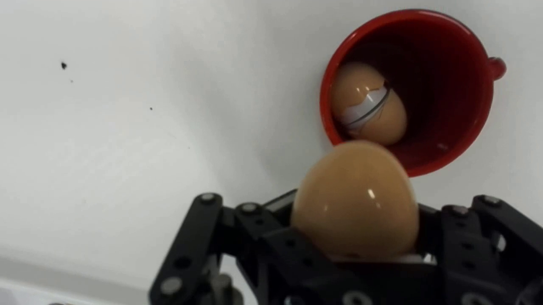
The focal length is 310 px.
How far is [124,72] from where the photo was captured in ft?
0.884

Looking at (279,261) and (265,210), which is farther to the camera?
(265,210)

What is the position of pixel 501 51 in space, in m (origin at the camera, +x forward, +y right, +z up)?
(0.232, 0.171, 0.076)

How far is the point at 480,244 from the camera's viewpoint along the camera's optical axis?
95 mm

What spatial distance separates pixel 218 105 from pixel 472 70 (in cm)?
18.3

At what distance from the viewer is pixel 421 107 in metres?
0.238

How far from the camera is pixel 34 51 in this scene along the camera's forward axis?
275mm

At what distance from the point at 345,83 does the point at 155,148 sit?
0.177 metres

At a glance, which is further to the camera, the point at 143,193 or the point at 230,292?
the point at 143,193

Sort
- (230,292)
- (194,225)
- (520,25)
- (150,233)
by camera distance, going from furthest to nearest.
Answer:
(150,233), (520,25), (194,225), (230,292)

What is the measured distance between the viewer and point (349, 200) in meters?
0.117

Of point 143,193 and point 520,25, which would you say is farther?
point 143,193

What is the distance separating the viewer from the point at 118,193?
0.977 feet

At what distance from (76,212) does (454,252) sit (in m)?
0.331

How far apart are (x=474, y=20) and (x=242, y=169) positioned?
213mm

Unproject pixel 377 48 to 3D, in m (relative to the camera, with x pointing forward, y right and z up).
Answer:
(0.234, 0.079, 0.079)

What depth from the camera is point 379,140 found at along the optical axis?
0.700 ft

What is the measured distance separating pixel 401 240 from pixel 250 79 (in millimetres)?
192

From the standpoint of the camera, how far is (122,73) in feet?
0.886

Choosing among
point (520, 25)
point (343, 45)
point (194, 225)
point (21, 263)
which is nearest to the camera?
point (194, 225)

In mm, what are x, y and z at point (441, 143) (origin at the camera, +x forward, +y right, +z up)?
(188, 102, 6)

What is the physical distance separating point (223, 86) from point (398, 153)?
14.8 centimetres

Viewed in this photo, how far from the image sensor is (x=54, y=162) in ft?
0.979
